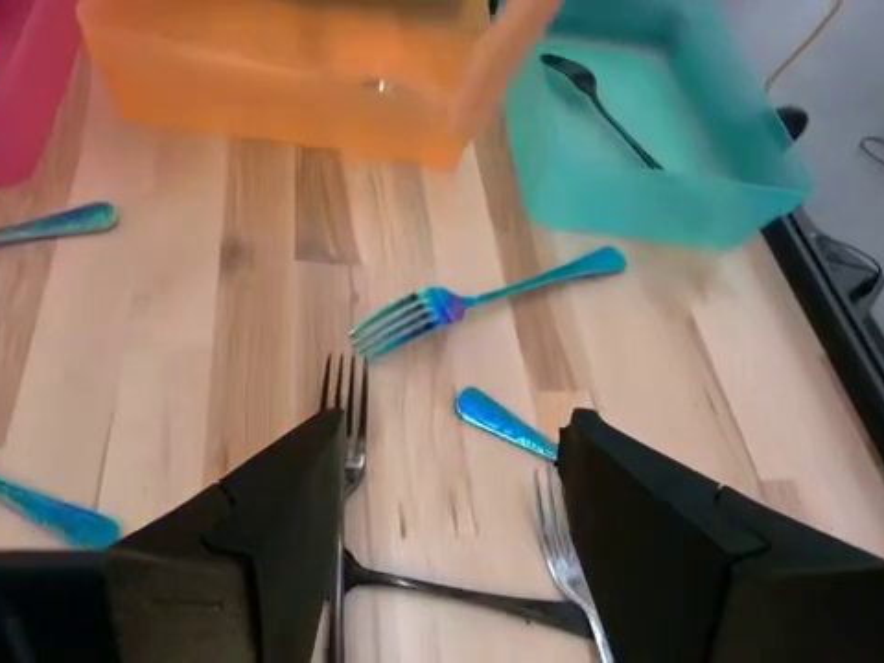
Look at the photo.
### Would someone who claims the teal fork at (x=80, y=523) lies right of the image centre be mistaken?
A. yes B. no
A

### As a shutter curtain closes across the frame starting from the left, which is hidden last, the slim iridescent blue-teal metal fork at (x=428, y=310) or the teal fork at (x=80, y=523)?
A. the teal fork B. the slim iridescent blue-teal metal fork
B

